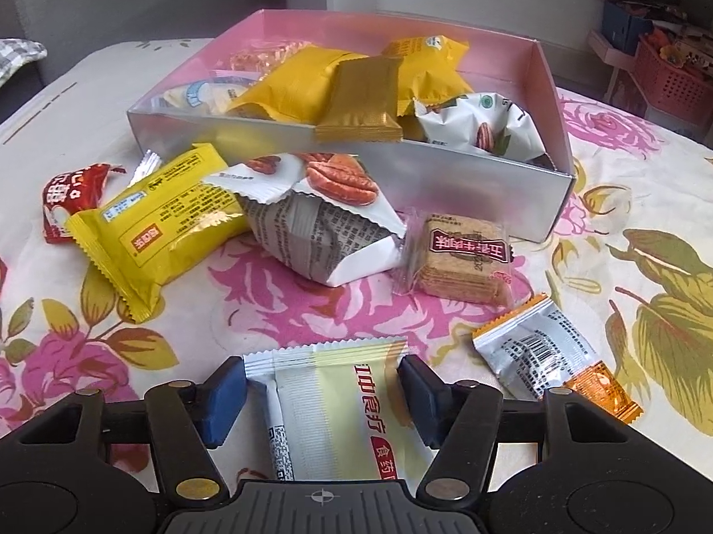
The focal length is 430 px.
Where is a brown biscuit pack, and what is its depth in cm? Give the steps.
Pixel: (462, 259)
Endpoints: (405, 249), (510, 267)
Apparent size = sqrt((510 - 405)^2 + (267 - 249)^2) = 107 px
True size ≈ 4.8 cm
Distance from the camera = focal length * true size / apparent size = 430 * 4.8 / 107 = 19.3 cm
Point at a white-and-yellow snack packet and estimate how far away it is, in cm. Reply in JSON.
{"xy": [340, 414], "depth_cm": 12.6}
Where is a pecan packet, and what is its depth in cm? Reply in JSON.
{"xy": [324, 215], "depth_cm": 15.1}
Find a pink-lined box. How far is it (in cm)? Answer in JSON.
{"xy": [547, 199], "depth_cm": 18.4}
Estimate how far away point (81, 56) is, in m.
0.513
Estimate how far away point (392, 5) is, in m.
1.059
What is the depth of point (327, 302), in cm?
18.8
